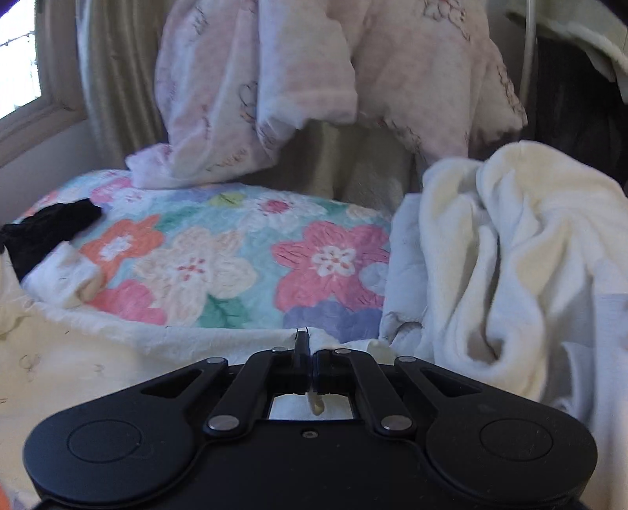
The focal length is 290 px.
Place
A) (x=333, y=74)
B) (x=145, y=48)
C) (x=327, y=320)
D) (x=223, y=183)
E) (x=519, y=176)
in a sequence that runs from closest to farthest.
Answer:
(x=519, y=176)
(x=327, y=320)
(x=333, y=74)
(x=223, y=183)
(x=145, y=48)

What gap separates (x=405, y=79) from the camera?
0.407m

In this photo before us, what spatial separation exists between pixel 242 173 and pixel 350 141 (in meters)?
0.258

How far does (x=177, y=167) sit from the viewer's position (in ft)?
1.628

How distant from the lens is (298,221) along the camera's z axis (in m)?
0.420

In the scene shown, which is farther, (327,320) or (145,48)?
(145,48)

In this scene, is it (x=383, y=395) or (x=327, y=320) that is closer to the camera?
(x=383, y=395)

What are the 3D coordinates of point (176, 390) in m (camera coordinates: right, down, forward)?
(-0.039, 0.035, 0.074)

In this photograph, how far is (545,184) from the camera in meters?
0.193

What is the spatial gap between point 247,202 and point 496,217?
375 mm

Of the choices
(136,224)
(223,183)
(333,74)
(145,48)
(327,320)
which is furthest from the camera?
(145,48)

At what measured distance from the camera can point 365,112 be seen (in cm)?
48.1

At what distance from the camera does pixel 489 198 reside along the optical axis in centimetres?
20.7

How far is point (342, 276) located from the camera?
0.343 metres

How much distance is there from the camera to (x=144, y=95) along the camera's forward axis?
91.0 cm

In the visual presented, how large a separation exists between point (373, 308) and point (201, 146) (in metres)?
0.422

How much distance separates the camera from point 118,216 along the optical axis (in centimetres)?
46.9

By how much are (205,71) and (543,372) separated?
64.2 cm

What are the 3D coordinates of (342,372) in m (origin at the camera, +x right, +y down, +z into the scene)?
(0.011, 0.033, 0.090)

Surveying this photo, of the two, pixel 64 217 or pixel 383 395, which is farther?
pixel 64 217

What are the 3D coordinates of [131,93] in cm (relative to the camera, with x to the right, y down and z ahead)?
(-71.0, -71.4, 85.0)

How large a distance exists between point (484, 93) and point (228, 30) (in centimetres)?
50.4

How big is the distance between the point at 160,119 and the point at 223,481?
4.540 ft
